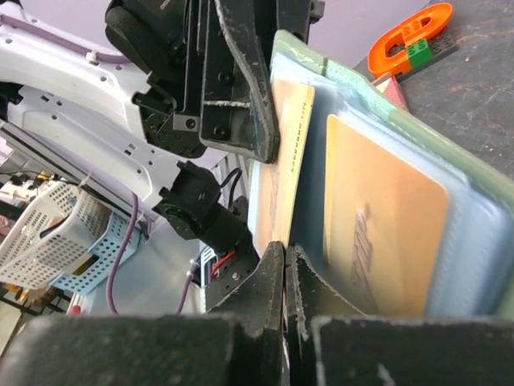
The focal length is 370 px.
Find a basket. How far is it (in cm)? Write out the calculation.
Location: (31, 258)
Edge pixels: (20, 286), (86, 192)
Apparent size = √((86 − 20)² + (286 − 192)²) = 115 px
Actual size ≈ 24.7 cm
Depth = focal length × actual size ÷ apparent size = 370 × 24.7 ÷ 115 = 79.5 cm
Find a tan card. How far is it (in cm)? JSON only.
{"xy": [292, 93], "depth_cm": 14.3}
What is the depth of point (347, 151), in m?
0.117
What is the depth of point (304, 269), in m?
0.110
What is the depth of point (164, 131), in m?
0.337
